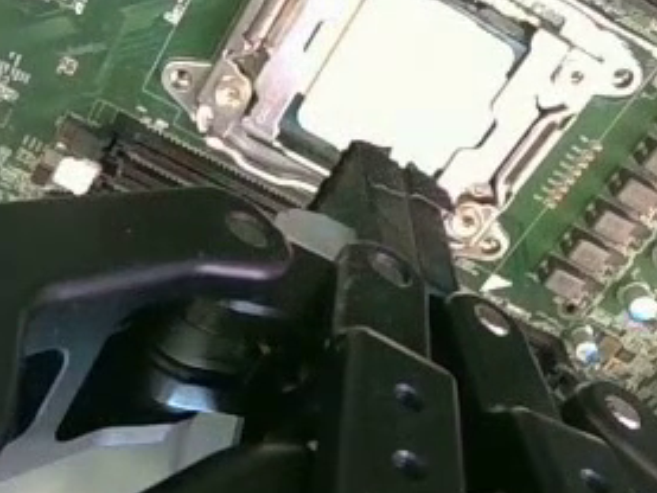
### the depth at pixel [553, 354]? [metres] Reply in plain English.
The depth at pixel [553, 354] is 0.264 meters.

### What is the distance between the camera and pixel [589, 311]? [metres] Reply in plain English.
From the viewpoint of this photo, pixel [589, 311] is 0.268 meters away.

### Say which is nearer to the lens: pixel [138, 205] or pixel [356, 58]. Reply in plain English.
For pixel [138, 205] versus pixel [356, 58], closer to the camera is pixel [138, 205].

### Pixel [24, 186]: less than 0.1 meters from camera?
No.

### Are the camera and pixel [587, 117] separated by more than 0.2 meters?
Yes.

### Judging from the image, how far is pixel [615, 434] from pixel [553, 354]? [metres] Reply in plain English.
A straight line from pixel [615, 434] to pixel [553, 354] would be 0.155 meters long.

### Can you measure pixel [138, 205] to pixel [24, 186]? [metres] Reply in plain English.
The distance of pixel [138, 205] from pixel [24, 186] is about 0.158 meters.

